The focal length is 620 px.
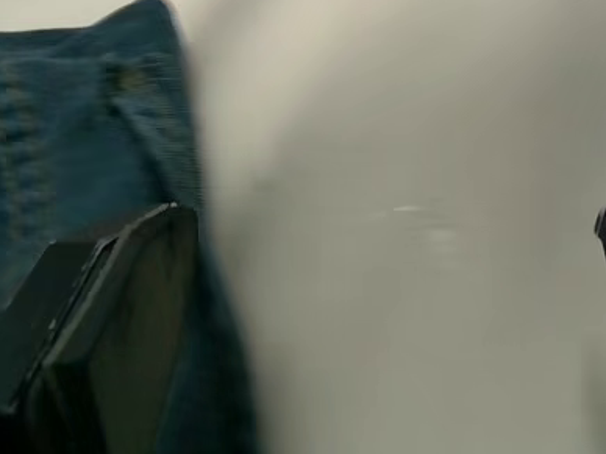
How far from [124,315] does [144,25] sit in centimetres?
13.1

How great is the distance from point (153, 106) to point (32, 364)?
116 millimetres

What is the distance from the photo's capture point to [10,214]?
15.3 cm

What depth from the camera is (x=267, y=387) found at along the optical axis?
0.429 ft

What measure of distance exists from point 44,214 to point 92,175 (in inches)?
0.58

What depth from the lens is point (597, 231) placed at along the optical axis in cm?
10.2

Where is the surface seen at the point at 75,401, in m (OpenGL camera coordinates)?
(-0.022, -0.017, -0.062)

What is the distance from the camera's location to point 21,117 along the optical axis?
16.7 centimetres

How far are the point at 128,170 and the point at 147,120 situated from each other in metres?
0.016

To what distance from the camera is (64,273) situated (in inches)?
2.80

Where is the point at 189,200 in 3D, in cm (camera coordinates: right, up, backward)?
(-2.7, 0.6, -15.3)

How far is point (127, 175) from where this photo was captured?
0.509 feet

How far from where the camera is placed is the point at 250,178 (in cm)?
16.5

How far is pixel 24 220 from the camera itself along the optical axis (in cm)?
15.1

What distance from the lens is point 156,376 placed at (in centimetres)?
8.1

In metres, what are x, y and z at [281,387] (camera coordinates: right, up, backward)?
(-0.004, -0.034, -0.130)

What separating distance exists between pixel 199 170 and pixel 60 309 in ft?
0.312
